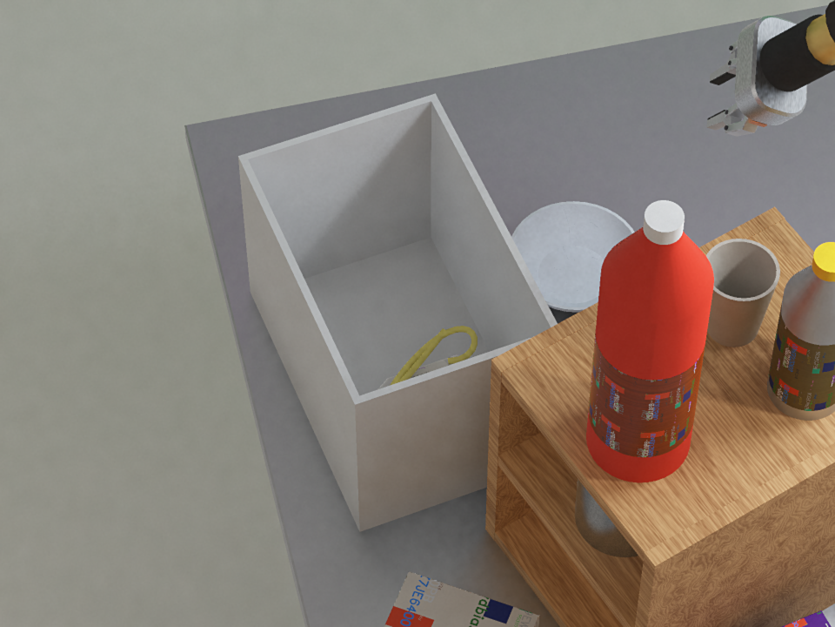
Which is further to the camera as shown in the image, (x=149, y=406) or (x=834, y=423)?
(x=149, y=406)

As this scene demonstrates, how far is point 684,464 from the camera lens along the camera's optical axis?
2.31 m

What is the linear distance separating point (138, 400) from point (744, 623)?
3.921 ft

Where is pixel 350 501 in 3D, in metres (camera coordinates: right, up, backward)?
(-0.063, -0.177, -2.597)

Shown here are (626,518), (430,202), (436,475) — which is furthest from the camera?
(430,202)

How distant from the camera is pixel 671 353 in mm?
2147

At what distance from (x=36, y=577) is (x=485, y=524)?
0.89m

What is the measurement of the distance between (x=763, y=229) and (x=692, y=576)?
333mm

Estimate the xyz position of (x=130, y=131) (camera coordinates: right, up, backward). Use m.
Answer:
(-0.385, 0.245, -3.705)

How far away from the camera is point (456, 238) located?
8.858 ft

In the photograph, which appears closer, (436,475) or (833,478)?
(833,478)

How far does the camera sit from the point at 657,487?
2299 millimetres

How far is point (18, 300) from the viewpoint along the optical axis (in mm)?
3546

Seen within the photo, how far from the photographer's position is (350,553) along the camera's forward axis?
259.2cm

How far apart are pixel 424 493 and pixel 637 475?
0.35 metres

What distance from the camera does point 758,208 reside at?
2.82m

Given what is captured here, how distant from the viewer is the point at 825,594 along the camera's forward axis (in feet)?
8.30
